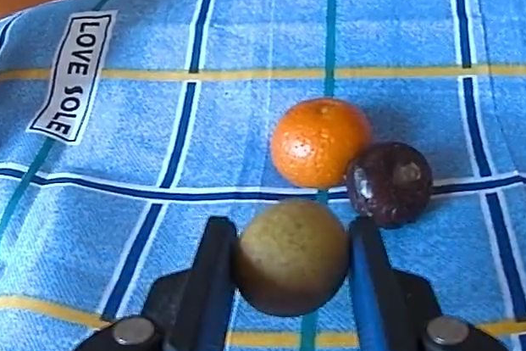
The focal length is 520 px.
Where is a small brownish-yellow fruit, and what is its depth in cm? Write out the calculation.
Location: (289, 265)
Endpoints: (290, 200), (290, 316)
Size in pixels = 316 − 200 = 116 px
True size ≈ 2.5 cm
Depth = focal length × true size / size in pixels = 520 × 2.5 / 116 = 11.2 cm
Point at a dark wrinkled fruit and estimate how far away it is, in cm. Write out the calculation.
Location: (388, 178)
Endpoints: (380, 143), (400, 225)
Size in pixels = √((400 − 380)² + (225 − 143)²) = 84 px
True size ≈ 3.6 cm
Depth = focal length × true size / size in pixels = 520 × 3.6 / 84 = 22.3 cm
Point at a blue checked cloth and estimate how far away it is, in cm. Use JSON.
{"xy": [425, 21], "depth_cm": 29.4}
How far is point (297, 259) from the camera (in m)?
0.103
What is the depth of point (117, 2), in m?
0.335
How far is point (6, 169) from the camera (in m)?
0.254
